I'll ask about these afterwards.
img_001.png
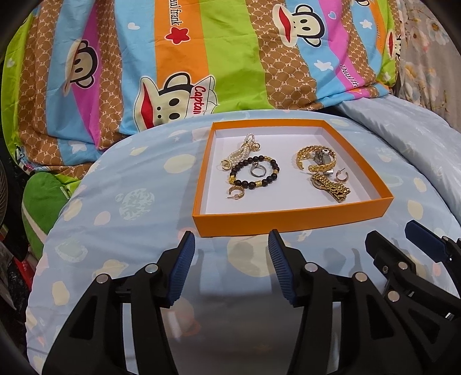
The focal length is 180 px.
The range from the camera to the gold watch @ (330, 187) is 18.4 cm.
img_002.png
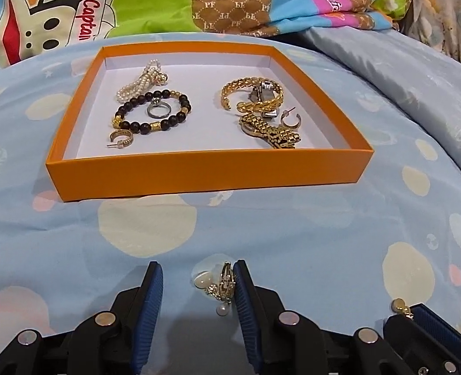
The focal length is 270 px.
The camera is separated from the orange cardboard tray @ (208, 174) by 15.0 cm.
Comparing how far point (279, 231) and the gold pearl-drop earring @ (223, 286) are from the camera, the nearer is the gold pearl-drop earring @ (223, 286).
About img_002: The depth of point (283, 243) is 14.4 cm.
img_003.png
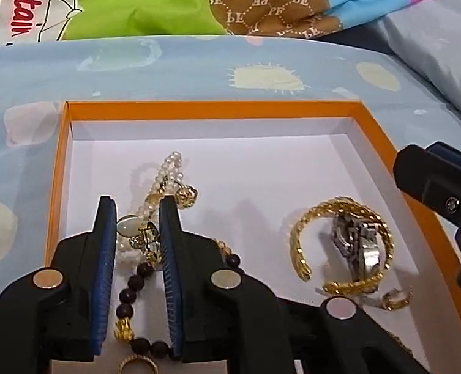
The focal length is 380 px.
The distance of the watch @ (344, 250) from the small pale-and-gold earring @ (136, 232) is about 11.7 cm.
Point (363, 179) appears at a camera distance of 25.4 cm.
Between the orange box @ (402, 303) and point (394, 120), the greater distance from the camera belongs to point (394, 120).
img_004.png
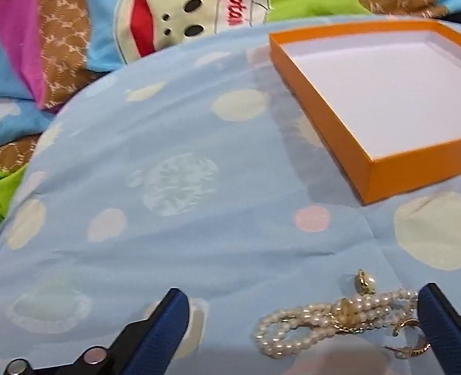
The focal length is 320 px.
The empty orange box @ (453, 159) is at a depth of 14.3 cm.
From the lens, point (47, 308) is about 15.7 cm away.
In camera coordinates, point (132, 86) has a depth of 32.4 cm.
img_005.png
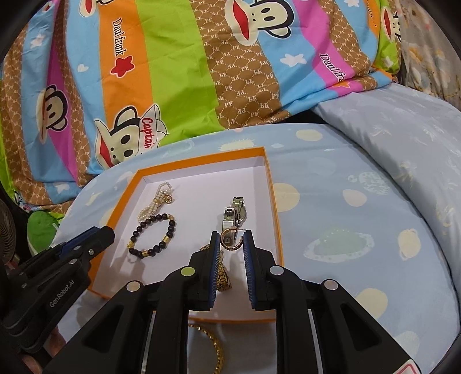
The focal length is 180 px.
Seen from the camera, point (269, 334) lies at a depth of 10.5 cm.
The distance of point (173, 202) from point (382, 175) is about 30.2 cm.
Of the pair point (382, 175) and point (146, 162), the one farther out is point (146, 162).
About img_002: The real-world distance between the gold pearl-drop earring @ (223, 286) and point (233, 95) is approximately 18.8 cm.
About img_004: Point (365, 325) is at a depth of 11.4 cm.
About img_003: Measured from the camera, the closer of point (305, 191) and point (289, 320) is point (289, 320).
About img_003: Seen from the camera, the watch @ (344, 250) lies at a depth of 21.1 cm.
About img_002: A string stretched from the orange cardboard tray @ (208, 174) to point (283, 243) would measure 5.7 cm.
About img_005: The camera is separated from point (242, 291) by 13.8 cm.
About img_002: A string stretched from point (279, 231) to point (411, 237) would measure 10.4 cm.
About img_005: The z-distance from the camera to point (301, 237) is 16.1 cm.
